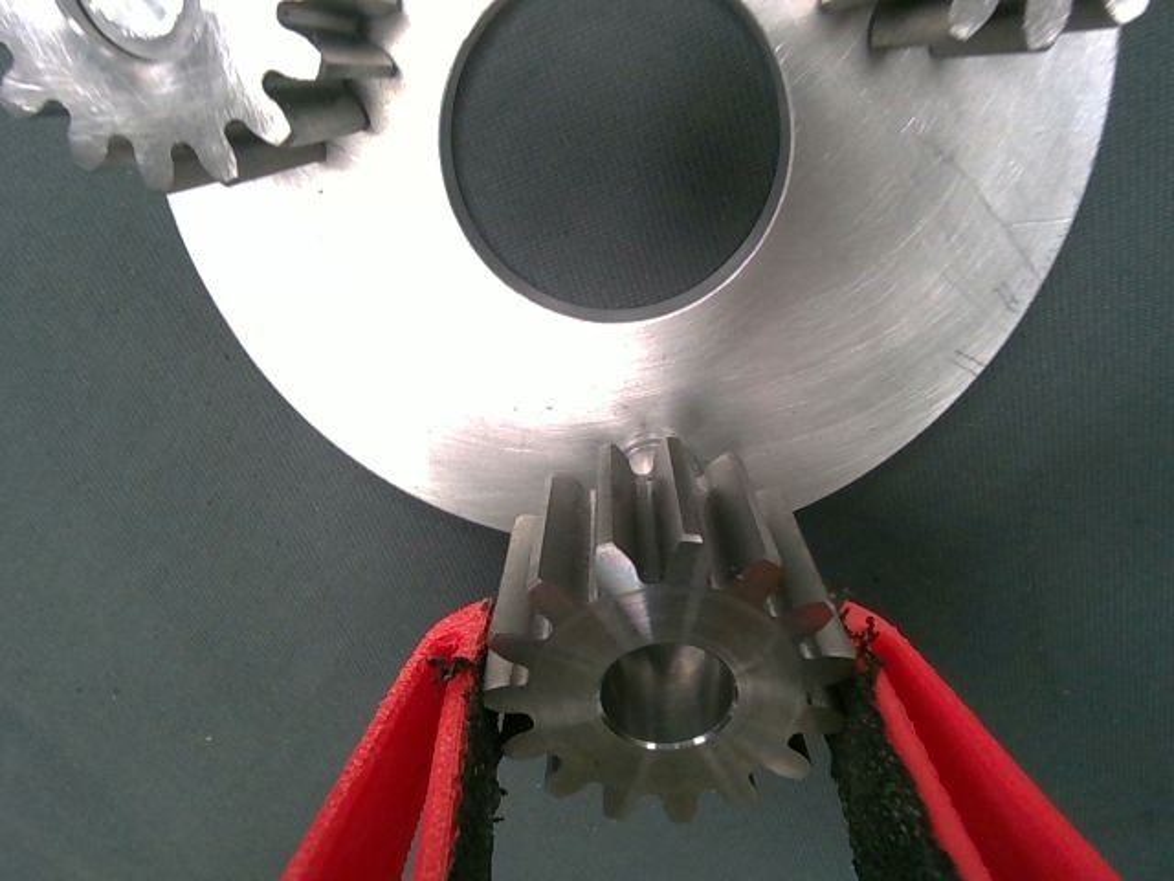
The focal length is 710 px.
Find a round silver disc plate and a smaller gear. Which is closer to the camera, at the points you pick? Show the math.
Round silver disc plate: pixel (907, 246), depth: about 10.4 cm
Smaller gear: pixel (670, 641), depth: about 7.6 cm
Depths: 7.6 < 10.4
Answer: smaller gear
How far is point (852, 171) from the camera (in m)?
0.100
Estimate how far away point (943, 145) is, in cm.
9.7
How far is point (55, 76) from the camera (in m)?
0.074
